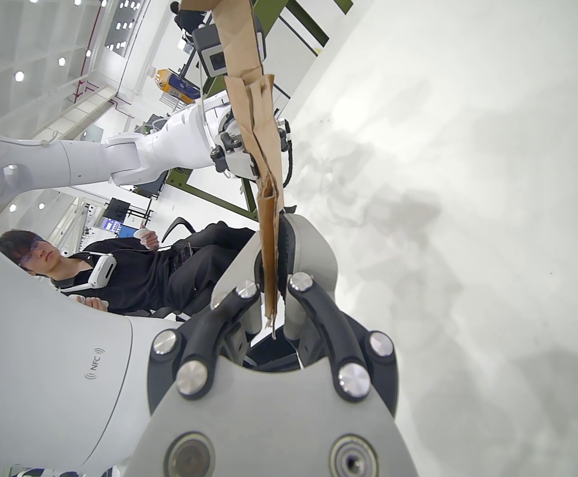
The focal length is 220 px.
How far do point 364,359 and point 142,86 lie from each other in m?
6.847

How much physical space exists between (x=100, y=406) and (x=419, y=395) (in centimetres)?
35.6

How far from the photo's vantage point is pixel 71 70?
439.0 cm

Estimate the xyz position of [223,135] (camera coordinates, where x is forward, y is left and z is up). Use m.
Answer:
(0.241, 0.063, 0.105)

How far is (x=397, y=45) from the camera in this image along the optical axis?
0.320m

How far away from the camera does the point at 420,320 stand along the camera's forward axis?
20.5cm

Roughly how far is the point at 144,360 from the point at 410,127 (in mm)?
484

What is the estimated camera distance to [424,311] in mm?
204

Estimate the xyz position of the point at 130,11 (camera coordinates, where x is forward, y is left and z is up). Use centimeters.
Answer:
(417.2, 314.5, 462.7)

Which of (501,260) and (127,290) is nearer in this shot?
(501,260)

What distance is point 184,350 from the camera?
0.218 feet

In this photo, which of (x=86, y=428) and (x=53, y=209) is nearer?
(x=86, y=428)

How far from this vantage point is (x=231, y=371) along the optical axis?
0.199 ft

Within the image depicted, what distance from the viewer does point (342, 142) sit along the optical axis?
36.6cm

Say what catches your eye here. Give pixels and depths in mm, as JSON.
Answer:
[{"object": "thin cardboard", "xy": [253, 118], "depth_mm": 81}]

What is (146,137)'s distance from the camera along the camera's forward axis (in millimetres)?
426

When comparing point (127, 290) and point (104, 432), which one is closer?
point (104, 432)
